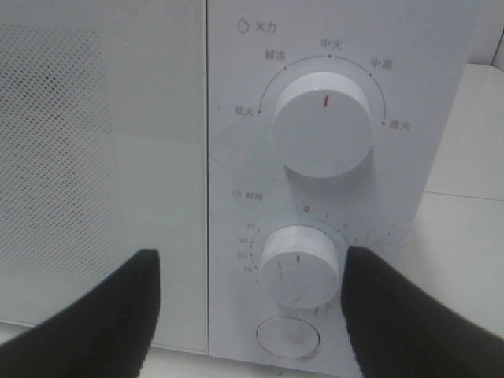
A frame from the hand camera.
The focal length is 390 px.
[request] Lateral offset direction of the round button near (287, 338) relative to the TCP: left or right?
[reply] right
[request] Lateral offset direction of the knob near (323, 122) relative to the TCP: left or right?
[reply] right
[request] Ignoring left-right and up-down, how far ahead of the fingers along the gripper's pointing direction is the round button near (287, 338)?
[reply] 7.9 cm
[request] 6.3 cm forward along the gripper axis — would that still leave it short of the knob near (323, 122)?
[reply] no
